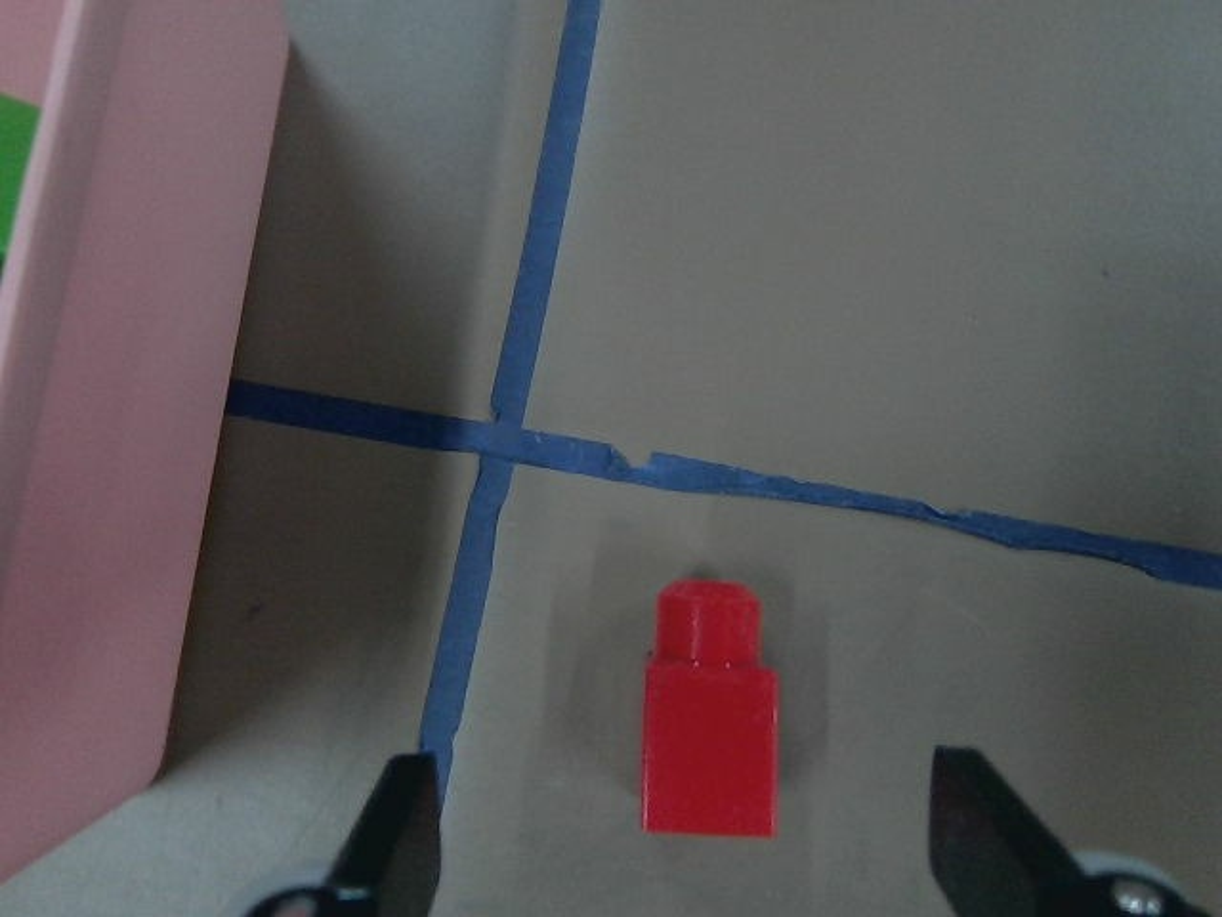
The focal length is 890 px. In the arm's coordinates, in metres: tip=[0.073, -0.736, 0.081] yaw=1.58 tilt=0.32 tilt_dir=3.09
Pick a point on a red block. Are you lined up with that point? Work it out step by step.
Red block: at (711, 696)
Going straight down, the gripper lands at: (664, 750)
Gap right in the image ≈ 0.011 m
Gap up in the image ≈ 0.012 m
Image right, in the arm's axes = (cos(yaw), sin(yaw)) = (cos(1.58), sin(1.58)) = (-0.009, 1.000)
Image up, in the arm's axes = (-sin(yaw), cos(yaw)) = (-1.000, -0.009)
Move = gap right · image right + gap up · image up = 0.011 · (-0.009, 1.000) + 0.012 · (-1.000, -0.009) = (-0.012, 0.011) m
New position = tip + move = (0.073, -0.736) + (-0.012, 0.011) = (0.061, -0.725) m
Distance to move = √((-0.012)² + 0.011²) = 0.016 m
Lined up (within 0.02 m)? 0.016 < 0.02, so yes
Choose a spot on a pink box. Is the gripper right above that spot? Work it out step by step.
Pink box: at (155, 90)
Going straight down, the gripper lands at: (664, 750)
Gap right in the image ≈ -0.101 m
Gap up in the image ≈ 0.134 m
Image right, in the arm's axes = (cos(yaw), sin(yaw)) = (cos(1.58), sin(1.58)) = (-0.009, 1.000)
Image up, in the arm's axes = (-sin(yaw), cos(yaw)) = (-1.000, -0.009)
Move = gap right · image right + gap up · image up = -0.101 · (-0.009, 1.000) + 0.134 · (-1.000, -0.009) = (-0.133, -0.102) m
New position = tip + move = (0.073, -0.736) + (-0.133, -0.102) = (-0.060, -0.838) m
Distance to move = √((-0.133)² + (-0.102)²) = 0.168 m
Lined up (within 0.02 m)? 0.168 ≥ 0.02, so no
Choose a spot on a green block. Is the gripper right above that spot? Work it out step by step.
Green block: at (20, 115)
Going straight down, the gripper lands at: (664, 750)
Gap right in the image ≈ -0.156 m
Gap up in the image ≈ 0.155 m
Image right, in the arm's axes = (cos(yaw), sin(yaw)) = (cos(1.58), sin(1.58)) = (-0.009, 1.000)
Image up, in the arm's axes = (-sin(yaw), cos(yaw)) = (-1.000, -0.009)
Move = gap right · image right + gap up · image up = -0.156 · (-0.009, 1.000) + 0.155 · (-1.000, -0.009) = (-0.154, -0.157) m
New position = tip + move = (0.073, -0.736) + (-0.154, -0.157) = (-0.081, -0.893) m
Distance to move = √((-0.154)² + (-0.157)²) = 0.220 m
Lined up (within 0.02 m)? 0.220 ≥ 0.02, so no
